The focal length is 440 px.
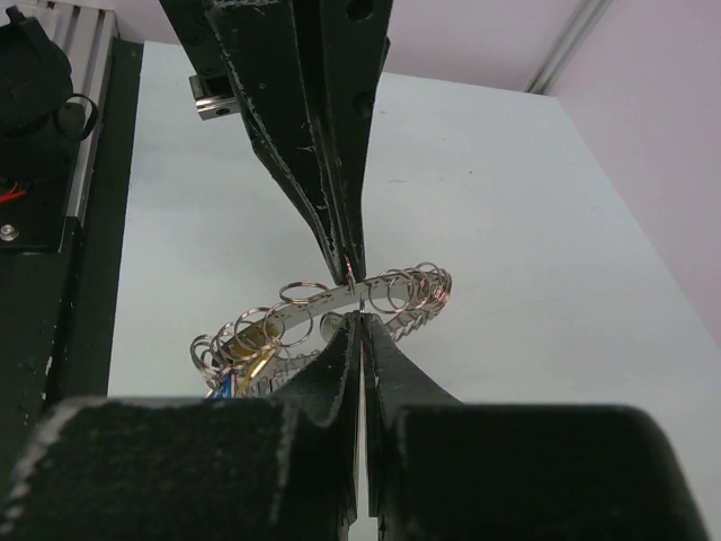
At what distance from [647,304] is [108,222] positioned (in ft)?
2.090

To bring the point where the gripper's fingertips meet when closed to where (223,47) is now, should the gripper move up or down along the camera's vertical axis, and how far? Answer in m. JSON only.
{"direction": "up", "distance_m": 0.079}

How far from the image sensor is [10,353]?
1.112 ft

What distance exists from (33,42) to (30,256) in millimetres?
175

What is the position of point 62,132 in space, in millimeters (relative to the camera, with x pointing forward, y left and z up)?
(421, 293, 136)

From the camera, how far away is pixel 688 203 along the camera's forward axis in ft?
1.921

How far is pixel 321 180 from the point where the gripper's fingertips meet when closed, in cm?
5.4

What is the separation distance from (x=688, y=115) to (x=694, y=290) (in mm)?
234

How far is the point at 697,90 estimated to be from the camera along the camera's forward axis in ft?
1.873

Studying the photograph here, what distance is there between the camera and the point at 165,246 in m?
0.429

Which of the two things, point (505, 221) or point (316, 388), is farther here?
point (505, 221)

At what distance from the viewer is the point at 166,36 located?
0.631 m

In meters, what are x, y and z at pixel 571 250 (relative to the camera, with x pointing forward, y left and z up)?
(0.584, -0.274, 0.030)

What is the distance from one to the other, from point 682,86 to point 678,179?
0.410 ft

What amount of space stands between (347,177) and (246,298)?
0.285m

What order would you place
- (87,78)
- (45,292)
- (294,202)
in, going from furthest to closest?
(87,78), (45,292), (294,202)

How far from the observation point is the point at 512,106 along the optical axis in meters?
0.746

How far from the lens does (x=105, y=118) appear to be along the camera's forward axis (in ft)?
1.657

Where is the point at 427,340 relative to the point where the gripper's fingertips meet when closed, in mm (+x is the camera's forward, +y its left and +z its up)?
(299, -64, -52)

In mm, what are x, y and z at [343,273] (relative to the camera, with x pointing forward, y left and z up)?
(192, 10, 0)

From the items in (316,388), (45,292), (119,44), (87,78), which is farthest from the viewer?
(119,44)

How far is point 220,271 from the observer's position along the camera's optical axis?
0.429m

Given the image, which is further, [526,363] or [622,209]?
[622,209]

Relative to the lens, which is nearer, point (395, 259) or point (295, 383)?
point (295, 383)

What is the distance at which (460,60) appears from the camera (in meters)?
0.761

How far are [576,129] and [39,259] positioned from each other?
793 mm

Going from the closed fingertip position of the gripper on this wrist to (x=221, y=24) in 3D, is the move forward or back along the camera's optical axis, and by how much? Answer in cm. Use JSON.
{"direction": "back", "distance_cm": 3.3}
